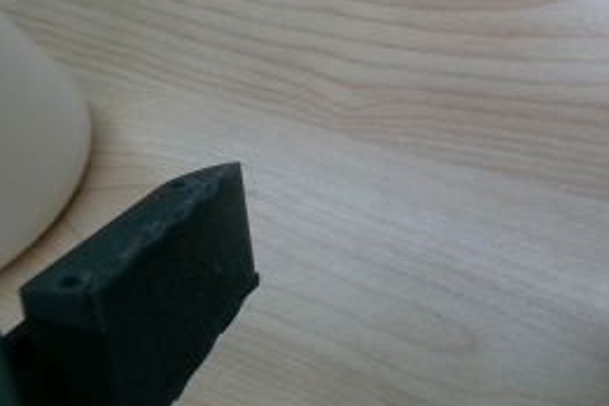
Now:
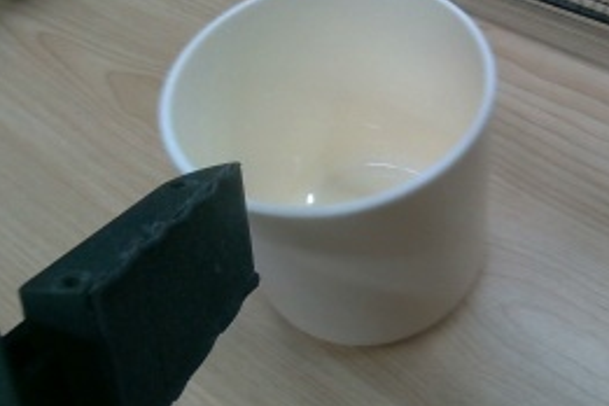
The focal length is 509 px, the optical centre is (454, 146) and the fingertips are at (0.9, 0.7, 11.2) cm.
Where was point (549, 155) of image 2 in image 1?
[206, 36]
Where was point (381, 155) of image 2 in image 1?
out of view
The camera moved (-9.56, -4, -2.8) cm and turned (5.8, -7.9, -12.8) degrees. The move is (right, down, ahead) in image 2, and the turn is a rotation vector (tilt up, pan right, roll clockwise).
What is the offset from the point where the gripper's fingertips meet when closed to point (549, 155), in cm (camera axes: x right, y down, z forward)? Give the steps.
In image 1: (206, 36)
Lens distortion: small
Without the rotation = (206, 36) rotated by (-5.8, 7.9, 12.8) degrees = (314, 52)
Disparity in x = 314 − 549 = -235 px
Pixels from centre = 314 − 454 = -140 px
Depth = (focal length × move right − pixels from centre × move ahead) ÷ disparity = (509 × (-9.56) − (-140) × (-2.8)) ÷ (-235) = (-4866.04 − 392) ÷ (-235) = -5258.04 ÷ (-235) = 22.4 cm
Right of the camera = (x − centre x) × depth ÷ focal length = (549 − 454) × 22.4 ÷ 509 = 4.2 cm
Down from the camera = (y − centre y) × depth ÷ focal length = (155 − 146) × 22.4 ÷ 509 = 0.4 cm
Offset = (right, down, depth) − fingertips = (4.2, 0.4, 22.4) − (0.9, 0.7, 11.2) = (3.3, -0.3, 11.2) cm
Between the fingers? no
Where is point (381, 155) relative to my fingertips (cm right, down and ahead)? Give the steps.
In image 1: out of view, so can't triangulate
Estimated depth ≈ 20.7 cm
Right of the camera = (x − centre x) × depth ÷ focal length = (381 − 454) × 20.7 ÷ 509 = -3.0 cm
Down from the camera = (y − centre y) × depth ÷ focal length = (155 − 146) × 20.7 ÷ 509 = 0.4 cm
Offset = (right, down, depth) − fingertips = (-3.0, 0.4, 20.7) − (0.9, 0.7, 11.2) = (-3.9, -0.3, 9.5) cm
Between the fingers? no
